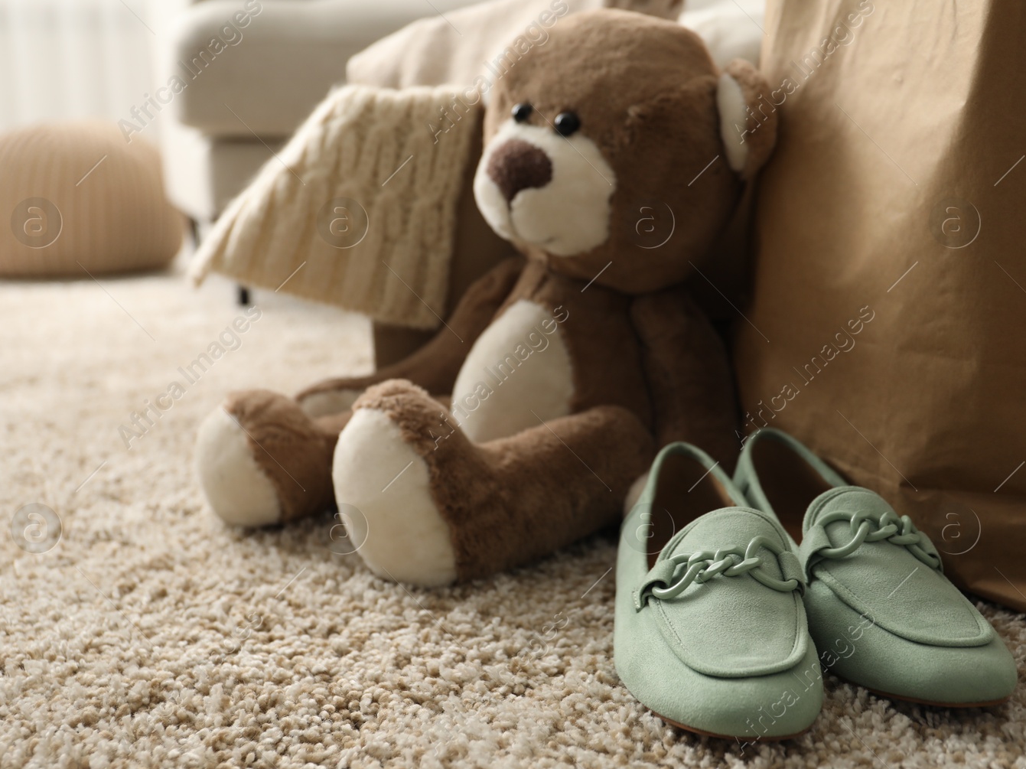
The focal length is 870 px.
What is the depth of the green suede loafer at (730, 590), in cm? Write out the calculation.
Edges: (695, 446), (695, 731)
Physical span: about 16.7 cm
Span in the image = 731 - 446 = 285 px
Distance from the camera = focal length * physical span / span in the image = 870 * 16.7 / 285 = 51.0 cm
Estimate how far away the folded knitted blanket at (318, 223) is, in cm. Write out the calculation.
Edges: (191, 259), (445, 309)
Physical span: about 25.7 cm
Span in the image = sqrt((445 - 191)^2 + (309 - 259)^2) = 259 px
Distance from the camera = focal length * physical span / span in the image = 870 * 25.7 / 259 = 86.3 cm
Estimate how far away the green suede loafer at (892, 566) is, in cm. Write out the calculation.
Edges: (755, 431), (954, 706)
Physical span: about 20.7 cm
Span in the image = sqrt((954 - 755)^2 + (706 - 431)^2) = 339 px
Distance from the camera = focal length * physical span / span in the image = 870 * 20.7 / 339 = 53.1 cm
